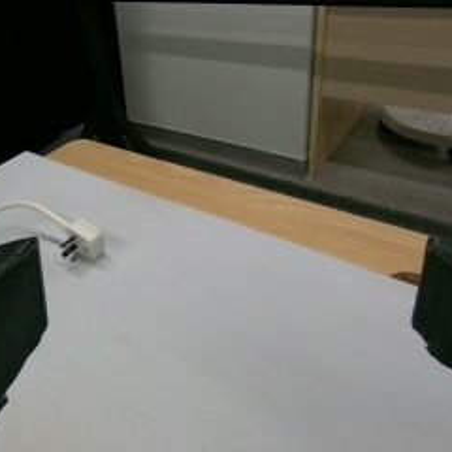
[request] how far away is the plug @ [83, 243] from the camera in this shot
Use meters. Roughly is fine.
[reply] 0.39 meters
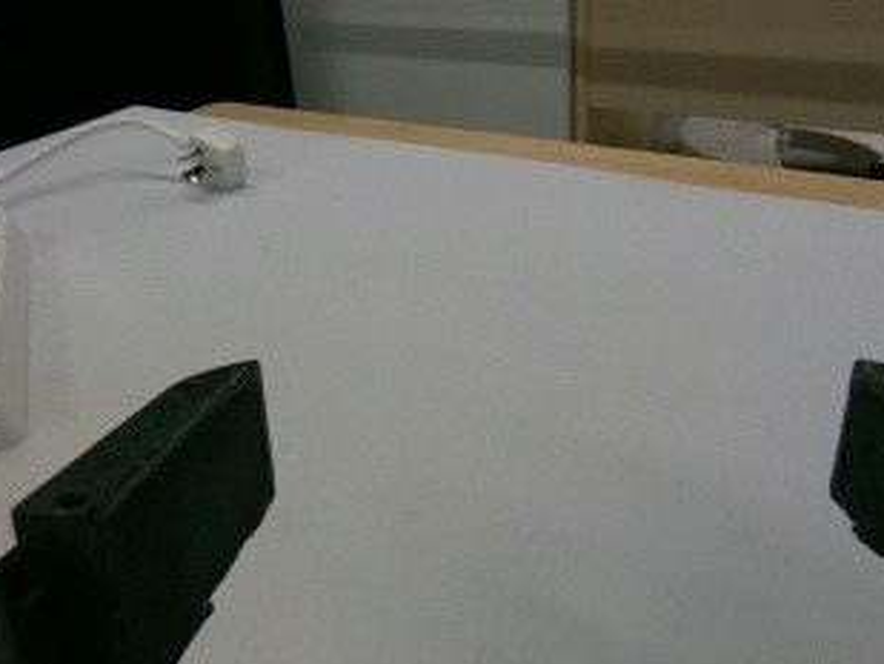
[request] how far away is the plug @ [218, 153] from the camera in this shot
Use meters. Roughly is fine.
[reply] 0.41 meters
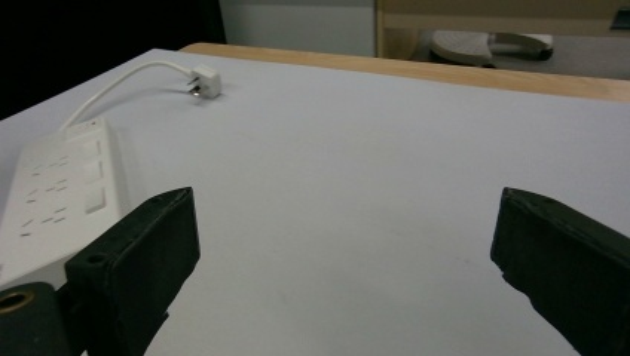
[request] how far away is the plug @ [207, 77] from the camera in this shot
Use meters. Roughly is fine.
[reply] 0.40 meters
